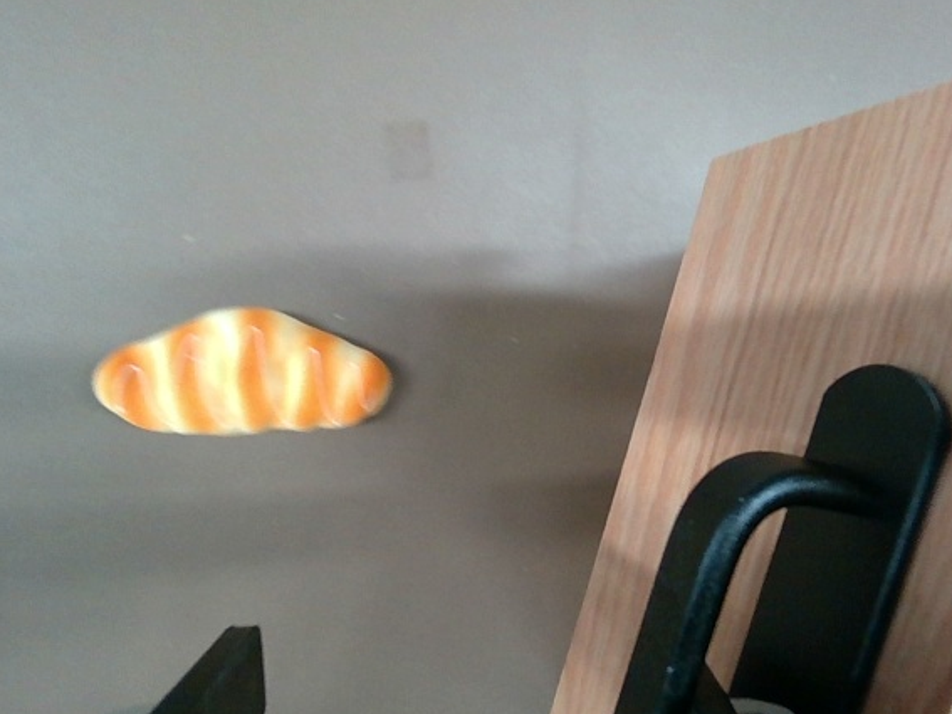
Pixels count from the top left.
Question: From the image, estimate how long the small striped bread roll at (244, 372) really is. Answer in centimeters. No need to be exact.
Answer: 14 cm

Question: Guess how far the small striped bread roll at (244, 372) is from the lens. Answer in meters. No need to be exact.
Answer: 0.30 m

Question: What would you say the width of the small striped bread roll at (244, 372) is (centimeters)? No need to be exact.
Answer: 6 cm

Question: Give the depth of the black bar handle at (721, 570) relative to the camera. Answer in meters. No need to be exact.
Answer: 0.12 m

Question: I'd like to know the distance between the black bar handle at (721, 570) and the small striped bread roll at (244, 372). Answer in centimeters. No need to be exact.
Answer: 25 cm

